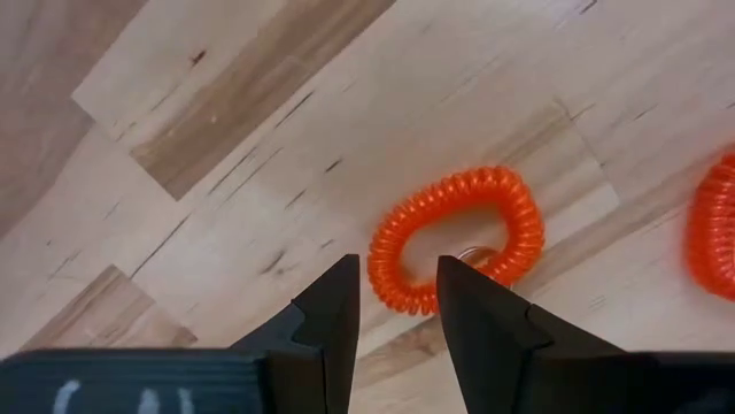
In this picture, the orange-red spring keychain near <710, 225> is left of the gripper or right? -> right
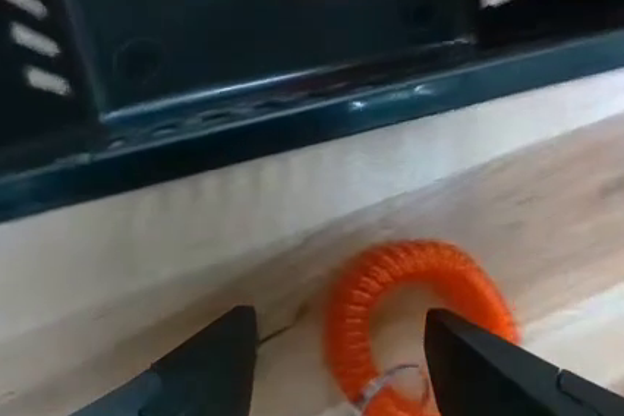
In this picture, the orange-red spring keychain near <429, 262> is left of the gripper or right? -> right
